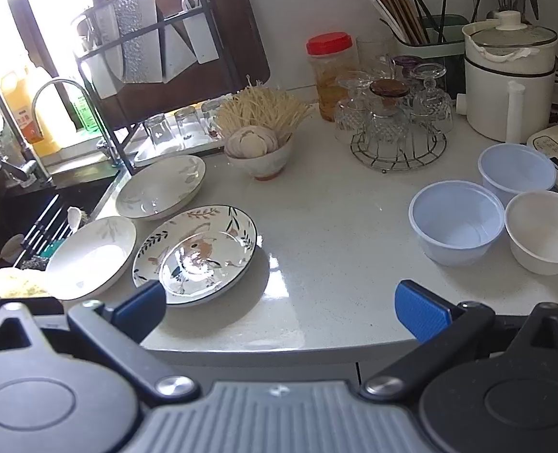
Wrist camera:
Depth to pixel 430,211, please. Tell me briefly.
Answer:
Depth: 418mm.
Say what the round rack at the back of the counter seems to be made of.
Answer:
The round rack seems to be made of metal wire.
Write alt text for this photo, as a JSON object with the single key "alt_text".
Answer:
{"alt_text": "A kitchen counter with plates on the left, bowls on the right and glassware at the back, seen from above a black gripper."}
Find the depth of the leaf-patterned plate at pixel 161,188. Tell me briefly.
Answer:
Around 661mm.
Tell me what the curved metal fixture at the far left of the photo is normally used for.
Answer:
It is a faucet, normally used to run water into a sink.
